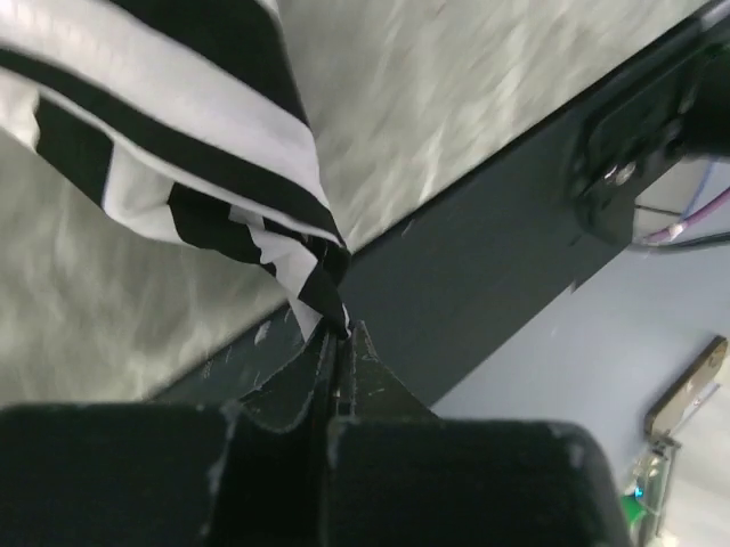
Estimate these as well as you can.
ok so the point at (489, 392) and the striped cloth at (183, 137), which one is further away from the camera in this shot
The farther one is the point at (489, 392).
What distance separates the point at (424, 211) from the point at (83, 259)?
Approximately 0.137 m.
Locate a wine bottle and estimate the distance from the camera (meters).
This photo doesn't show any wine bottle.
